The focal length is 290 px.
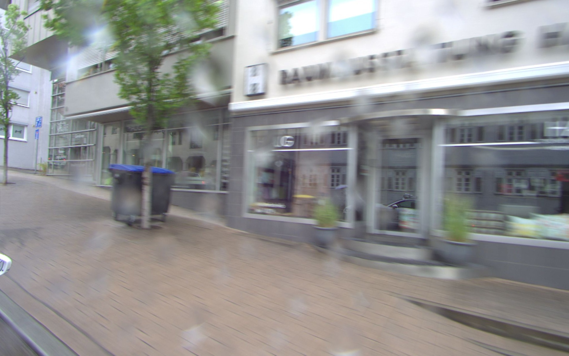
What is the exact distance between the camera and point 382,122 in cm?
572

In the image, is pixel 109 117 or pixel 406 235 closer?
pixel 406 235

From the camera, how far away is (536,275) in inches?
182

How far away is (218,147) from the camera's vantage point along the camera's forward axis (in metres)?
9.46

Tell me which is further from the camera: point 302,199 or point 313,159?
point 313,159

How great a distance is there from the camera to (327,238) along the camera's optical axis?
5.73m

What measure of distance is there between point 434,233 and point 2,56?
52.7 ft

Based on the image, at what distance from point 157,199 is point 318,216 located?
3.90 meters

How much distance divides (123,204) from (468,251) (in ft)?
22.6

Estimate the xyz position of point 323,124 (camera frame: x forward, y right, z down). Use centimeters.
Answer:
(637, 82, -129)

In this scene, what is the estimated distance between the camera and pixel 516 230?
4881mm

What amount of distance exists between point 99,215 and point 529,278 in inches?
359

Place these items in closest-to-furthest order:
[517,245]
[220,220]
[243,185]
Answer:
[517,245] → [243,185] → [220,220]

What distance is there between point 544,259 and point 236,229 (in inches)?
234

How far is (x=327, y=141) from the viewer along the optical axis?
7.30 m

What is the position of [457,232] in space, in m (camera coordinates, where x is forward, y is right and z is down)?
(4.68, 2.76, 0.72)

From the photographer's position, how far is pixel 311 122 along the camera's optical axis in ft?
21.5

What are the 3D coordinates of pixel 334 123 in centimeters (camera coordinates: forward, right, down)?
(626, 104, -129)

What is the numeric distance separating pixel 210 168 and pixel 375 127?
703 cm

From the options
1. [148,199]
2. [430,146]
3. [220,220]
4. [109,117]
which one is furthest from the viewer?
[109,117]

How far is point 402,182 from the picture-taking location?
9.91m

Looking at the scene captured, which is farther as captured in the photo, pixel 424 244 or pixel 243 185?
pixel 243 185

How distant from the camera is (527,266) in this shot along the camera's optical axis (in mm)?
4687
